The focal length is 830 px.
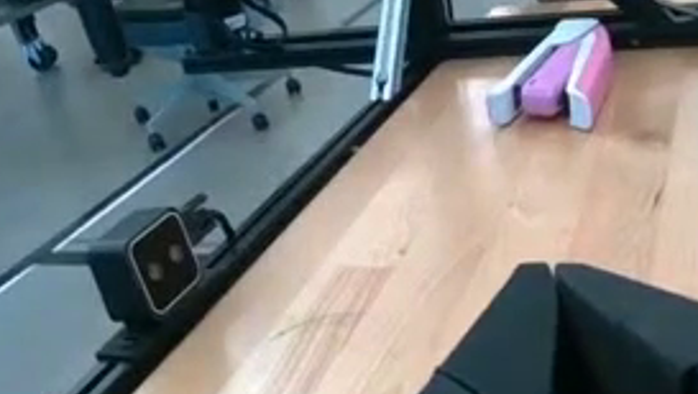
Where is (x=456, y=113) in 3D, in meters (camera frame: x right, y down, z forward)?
(0.082, -0.063, 0.629)

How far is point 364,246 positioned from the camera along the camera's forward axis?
1.589 feet

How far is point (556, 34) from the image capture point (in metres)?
0.670

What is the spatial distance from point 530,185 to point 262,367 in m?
0.197

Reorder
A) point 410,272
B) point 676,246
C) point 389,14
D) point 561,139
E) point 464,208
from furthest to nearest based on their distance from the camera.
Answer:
point 389,14, point 561,139, point 464,208, point 410,272, point 676,246

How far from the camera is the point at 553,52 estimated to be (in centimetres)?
65.2

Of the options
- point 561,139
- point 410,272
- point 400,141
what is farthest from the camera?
point 400,141

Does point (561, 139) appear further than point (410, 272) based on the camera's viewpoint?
Yes

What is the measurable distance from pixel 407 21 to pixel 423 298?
1.399ft

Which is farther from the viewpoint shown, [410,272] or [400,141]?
[400,141]

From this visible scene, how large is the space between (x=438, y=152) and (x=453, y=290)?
0.169m

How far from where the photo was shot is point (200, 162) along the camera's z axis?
9.125ft

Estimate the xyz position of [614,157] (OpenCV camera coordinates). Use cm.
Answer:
(16.8, -2.5, 51.1)

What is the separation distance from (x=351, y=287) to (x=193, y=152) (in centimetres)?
247.8

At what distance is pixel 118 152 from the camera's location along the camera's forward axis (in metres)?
2.996

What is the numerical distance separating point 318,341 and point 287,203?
15.6cm

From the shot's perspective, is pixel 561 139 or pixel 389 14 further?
pixel 389 14

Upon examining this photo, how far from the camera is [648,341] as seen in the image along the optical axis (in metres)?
0.075

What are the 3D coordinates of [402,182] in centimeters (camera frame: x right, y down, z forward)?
(3.6, -0.9, 54.5)

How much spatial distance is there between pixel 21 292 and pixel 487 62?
1807 mm

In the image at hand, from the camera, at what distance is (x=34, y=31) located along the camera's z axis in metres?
4.244

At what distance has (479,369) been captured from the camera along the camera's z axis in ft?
0.239

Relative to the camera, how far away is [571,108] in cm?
56.7
